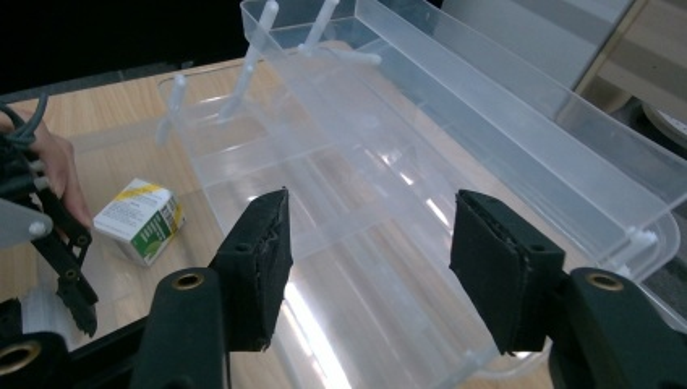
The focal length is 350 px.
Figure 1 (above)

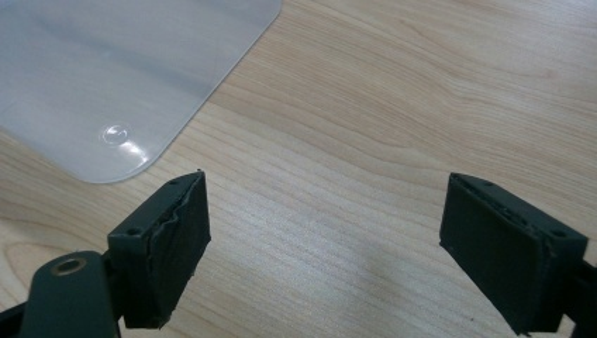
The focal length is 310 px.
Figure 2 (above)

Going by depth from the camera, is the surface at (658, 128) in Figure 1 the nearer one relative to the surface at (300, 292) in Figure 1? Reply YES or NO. NO
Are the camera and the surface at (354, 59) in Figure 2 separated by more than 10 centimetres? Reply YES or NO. YES
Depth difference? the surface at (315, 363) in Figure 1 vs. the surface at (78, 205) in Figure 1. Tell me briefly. 7.5 centimetres, approximately.
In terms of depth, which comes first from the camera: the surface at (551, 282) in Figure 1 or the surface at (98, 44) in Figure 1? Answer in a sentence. The closer one is the surface at (551, 282) in Figure 1.
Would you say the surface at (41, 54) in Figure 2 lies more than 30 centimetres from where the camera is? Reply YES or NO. NO
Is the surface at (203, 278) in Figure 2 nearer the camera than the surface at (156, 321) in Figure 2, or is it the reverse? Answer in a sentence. It's the surface at (156, 321) in Figure 2.
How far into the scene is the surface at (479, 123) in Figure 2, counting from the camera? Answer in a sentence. The depth is 17.1 centimetres.
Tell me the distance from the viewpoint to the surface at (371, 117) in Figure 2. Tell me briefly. 17.0 centimetres from the camera.
